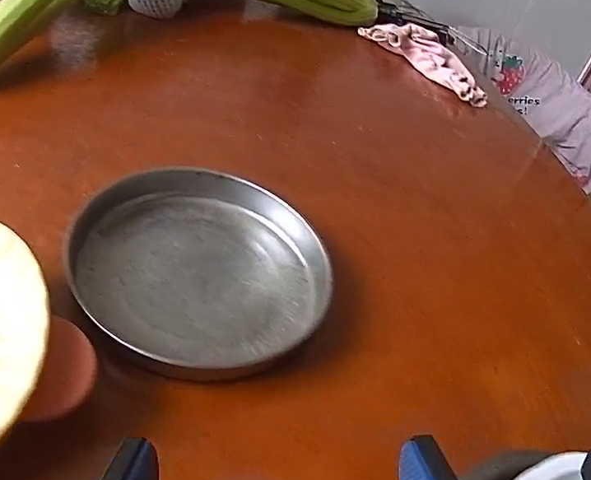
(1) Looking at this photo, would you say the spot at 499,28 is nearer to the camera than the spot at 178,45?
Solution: Nope.
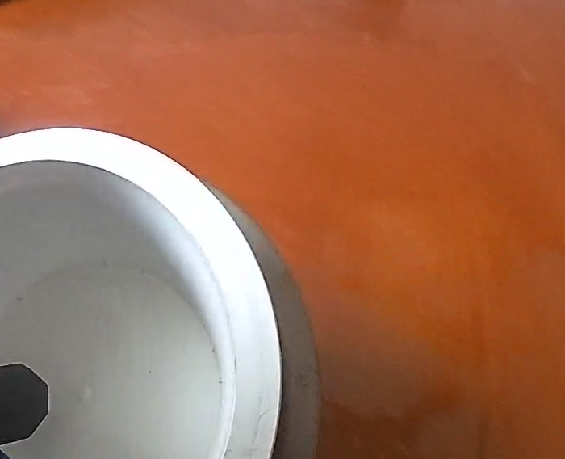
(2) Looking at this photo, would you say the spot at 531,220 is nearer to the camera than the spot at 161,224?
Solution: Nope.
